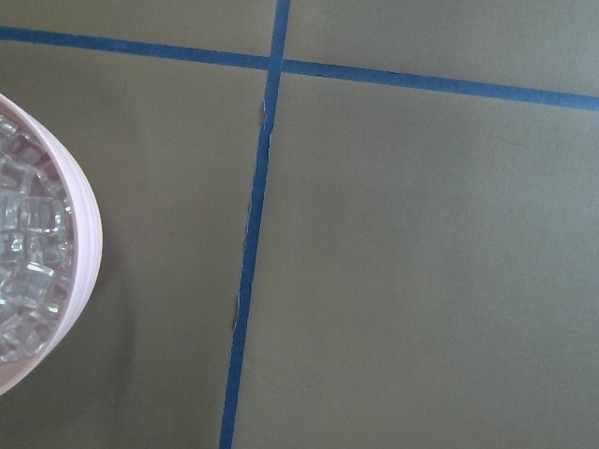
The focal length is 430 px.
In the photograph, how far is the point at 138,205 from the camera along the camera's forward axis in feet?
1.096

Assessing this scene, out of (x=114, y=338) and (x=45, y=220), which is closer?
(x=45, y=220)

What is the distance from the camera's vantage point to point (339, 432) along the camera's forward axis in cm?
33.4

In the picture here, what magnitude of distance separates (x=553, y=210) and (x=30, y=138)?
15.04 inches

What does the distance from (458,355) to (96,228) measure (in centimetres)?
27.5

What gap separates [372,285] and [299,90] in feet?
0.526

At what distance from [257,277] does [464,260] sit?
15.9 centimetres

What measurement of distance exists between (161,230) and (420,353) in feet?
0.724

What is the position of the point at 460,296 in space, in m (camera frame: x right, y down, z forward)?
(0.122, 0.056, 0.331)

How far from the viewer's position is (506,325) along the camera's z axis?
331 millimetres

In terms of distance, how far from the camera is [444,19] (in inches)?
12.96

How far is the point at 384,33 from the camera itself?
33.0cm

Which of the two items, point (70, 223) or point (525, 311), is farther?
point (525, 311)

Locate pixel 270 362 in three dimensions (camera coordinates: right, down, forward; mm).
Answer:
(-24, 108, 334)

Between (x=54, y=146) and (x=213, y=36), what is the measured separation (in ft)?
0.494

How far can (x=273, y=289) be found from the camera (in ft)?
1.094

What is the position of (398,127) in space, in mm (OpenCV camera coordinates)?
(75, -73, 331)

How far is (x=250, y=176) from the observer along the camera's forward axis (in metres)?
0.333

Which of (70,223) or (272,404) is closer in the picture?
(70,223)

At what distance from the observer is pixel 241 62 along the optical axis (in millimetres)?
332

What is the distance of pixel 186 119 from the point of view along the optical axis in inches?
13.11
